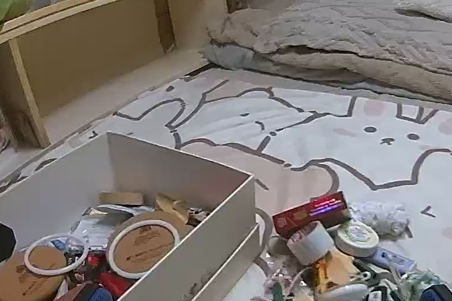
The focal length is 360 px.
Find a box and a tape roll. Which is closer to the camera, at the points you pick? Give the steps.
Box: pixel (184, 286), depth ≈ 32.0 cm
Tape roll: pixel (310, 241), depth ≈ 37.5 cm
Comparison: 32.0 < 37.5
Closer: box
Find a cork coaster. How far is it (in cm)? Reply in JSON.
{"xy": [18, 289], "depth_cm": 31.3}
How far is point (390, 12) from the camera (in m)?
0.855
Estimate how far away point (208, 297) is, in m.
0.359
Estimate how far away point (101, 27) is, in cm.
94.7
